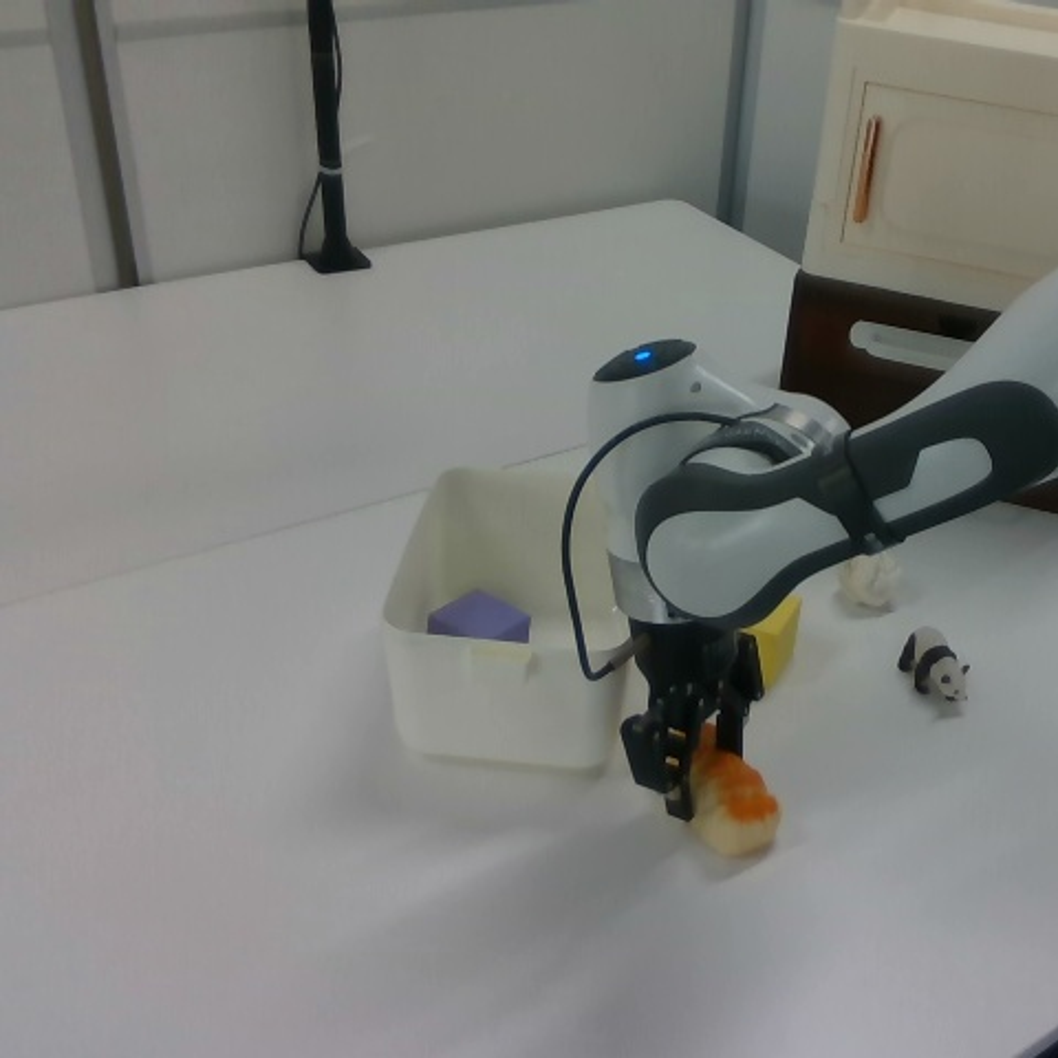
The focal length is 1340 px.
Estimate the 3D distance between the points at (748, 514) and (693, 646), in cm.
20.9
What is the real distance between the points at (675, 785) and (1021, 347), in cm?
44.3
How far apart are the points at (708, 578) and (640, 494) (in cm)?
12.5
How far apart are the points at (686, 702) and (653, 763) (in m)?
0.050
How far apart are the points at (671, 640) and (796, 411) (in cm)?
19.1
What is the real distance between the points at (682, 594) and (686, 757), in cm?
24.3
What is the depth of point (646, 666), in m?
0.936
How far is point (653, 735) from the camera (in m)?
0.921
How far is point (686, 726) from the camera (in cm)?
95.6
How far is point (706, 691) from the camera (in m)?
0.970
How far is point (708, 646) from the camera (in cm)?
92.0
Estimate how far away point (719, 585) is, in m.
0.745
